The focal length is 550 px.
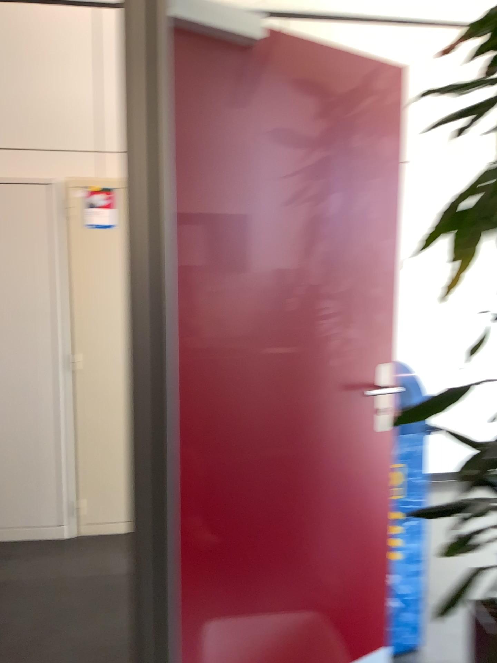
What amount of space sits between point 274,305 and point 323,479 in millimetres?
591

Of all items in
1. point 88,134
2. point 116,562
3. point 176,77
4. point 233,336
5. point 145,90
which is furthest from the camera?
point 88,134

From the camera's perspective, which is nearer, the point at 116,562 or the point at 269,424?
the point at 269,424

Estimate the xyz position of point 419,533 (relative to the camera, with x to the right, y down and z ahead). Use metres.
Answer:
(0.63, 0.76, 2.06)

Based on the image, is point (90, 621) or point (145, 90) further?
point (90, 621)

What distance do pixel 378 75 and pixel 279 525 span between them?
56.2 inches

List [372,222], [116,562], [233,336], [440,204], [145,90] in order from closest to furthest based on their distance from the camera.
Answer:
[145,90]
[233,336]
[372,222]
[116,562]
[440,204]

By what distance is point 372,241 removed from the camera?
5.84 ft

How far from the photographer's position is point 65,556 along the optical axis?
2746 mm

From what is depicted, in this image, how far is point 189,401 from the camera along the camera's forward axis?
1.49m

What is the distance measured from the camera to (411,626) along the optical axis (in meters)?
2.09

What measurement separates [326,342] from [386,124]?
724mm

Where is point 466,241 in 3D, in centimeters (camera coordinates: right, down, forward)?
(40, -17, 103)

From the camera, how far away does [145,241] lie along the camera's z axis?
1236 millimetres

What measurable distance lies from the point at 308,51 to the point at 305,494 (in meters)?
1.31

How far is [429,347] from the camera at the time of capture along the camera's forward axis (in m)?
3.63

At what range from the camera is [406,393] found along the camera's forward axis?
205 centimetres

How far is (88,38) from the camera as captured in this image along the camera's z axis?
3209 millimetres

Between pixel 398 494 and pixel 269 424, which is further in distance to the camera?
pixel 398 494

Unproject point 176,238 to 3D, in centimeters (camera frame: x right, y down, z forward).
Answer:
(-19, -23, 142)

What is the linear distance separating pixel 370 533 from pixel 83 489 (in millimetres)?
1710

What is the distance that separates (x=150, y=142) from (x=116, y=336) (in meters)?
1.84

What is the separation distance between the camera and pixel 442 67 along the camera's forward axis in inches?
133
